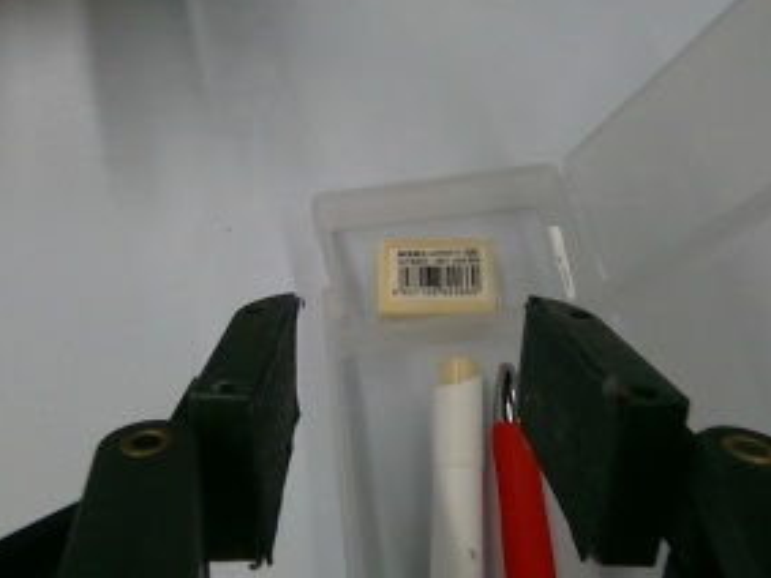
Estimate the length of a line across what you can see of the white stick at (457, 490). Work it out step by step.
Actual size ≈ 1.2 cm
Endpoints: (434, 490), (483, 490)
Apparent size = 483 − 434 = 49 px
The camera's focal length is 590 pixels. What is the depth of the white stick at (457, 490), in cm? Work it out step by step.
Depth = focal length × actual size ÷ apparent size = 590 × 1.2 ÷ 49 = 14.4 cm
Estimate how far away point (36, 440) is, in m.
0.170
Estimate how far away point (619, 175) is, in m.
0.148
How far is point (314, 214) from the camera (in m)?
0.191
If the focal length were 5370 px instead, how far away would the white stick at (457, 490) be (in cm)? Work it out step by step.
Depth = focal length × actual size ÷ apparent size = 5370 × 1.2 ÷ 49 = 131.5 cm
